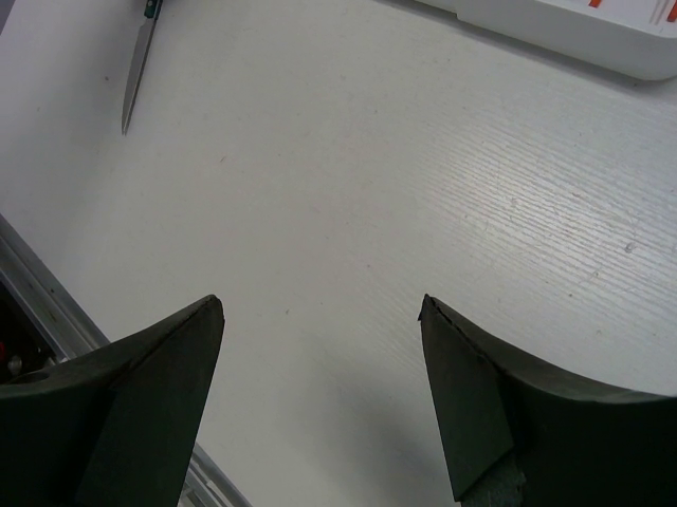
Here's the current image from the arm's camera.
Estimate the camera's range to the surface at 316,485. Answer in centimetres. -> 28.4 centimeters
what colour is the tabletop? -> White or light grey
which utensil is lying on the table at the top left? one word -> Knife
the surface at 363,462 or the knife blade seen at 135,66 nearer to camera -> the surface at 363,462
does the tray seen at 571,25 exceed 30 centimeters in distance from the camera
Yes or no? -> no
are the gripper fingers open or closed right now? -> The gripper fingers are open.
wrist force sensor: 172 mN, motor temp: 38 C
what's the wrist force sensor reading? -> The wrist force sensor reads 172 mN.
Along the optical axis, what's the offset from the surface at 233,59 to the surface at 65,90? Answer in centimetres. -> 10.7 centimeters
